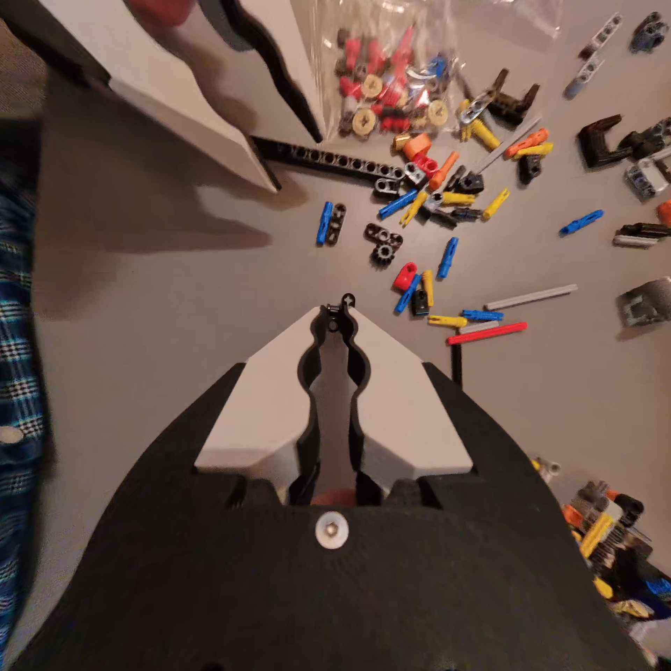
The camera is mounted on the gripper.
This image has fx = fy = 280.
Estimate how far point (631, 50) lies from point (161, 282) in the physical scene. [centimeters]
Roughly 31.8 cm.

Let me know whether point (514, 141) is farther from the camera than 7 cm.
Yep

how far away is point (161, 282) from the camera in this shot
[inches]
I'd estimate 6.4 in.

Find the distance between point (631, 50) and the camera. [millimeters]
It's 174 mm away.

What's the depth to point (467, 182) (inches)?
6.5 in or so.

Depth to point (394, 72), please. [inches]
The camera is 6.3 in from point (394, 72).

